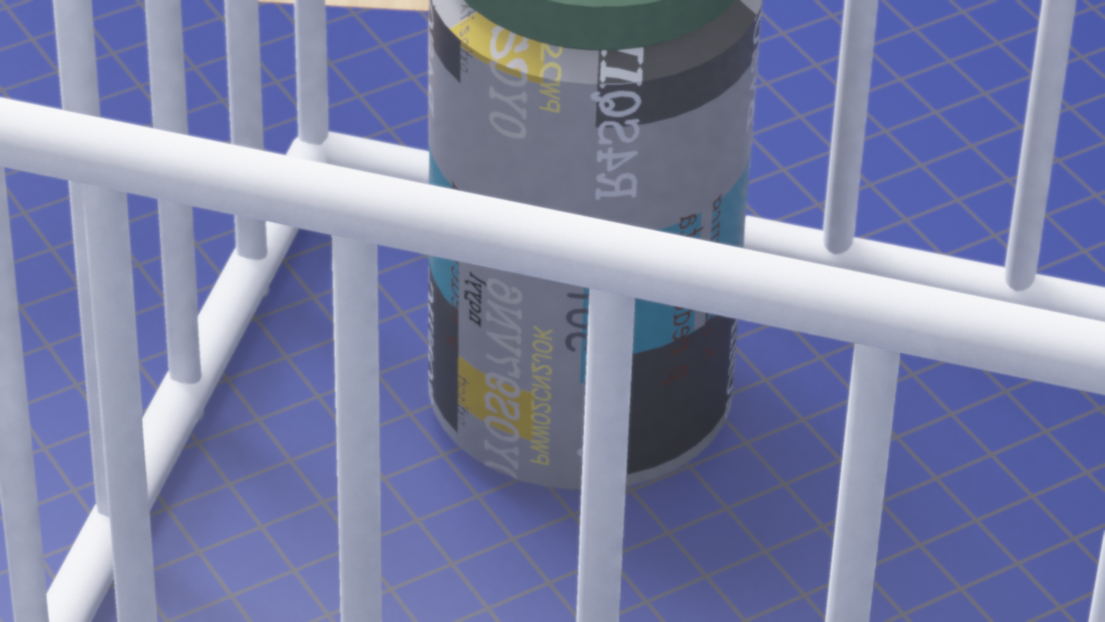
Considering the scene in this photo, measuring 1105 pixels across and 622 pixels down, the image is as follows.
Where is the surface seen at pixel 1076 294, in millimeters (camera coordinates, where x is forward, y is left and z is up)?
(883, -127, 4)

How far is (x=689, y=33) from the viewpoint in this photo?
765 millimetres

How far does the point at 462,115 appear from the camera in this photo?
0.783 metres

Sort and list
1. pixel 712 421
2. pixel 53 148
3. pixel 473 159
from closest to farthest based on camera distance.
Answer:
1. pixel 53 148
2. pixel 473 159
3. pixel 712 421

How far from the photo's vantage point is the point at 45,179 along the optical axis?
92.7 centimetres

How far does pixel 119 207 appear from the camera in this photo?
2.054ft

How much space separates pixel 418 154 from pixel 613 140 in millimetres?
154

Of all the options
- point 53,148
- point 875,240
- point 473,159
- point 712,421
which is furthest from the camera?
point 875,240

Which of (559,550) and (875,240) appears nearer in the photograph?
(559,550)

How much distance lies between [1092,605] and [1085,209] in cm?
31.8

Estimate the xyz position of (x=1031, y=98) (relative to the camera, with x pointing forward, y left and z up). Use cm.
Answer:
(84.8, -11.2, 5.0)

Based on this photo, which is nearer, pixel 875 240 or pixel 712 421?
pixel 712 421

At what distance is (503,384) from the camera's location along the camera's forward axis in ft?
2.703

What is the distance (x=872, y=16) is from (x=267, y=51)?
0.637 feet

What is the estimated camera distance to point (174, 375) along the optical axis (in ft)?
2.794

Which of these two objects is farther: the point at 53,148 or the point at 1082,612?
the point at 1082,612

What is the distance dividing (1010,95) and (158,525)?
269mm

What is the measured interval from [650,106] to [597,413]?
0.512 feet

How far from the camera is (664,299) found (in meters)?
0.599

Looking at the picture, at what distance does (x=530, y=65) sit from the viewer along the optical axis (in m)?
0.762

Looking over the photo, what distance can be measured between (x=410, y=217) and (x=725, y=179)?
0.202 m

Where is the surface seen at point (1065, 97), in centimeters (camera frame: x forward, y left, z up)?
(96.2, -13.6, 5.7)

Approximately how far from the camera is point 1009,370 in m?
0.588
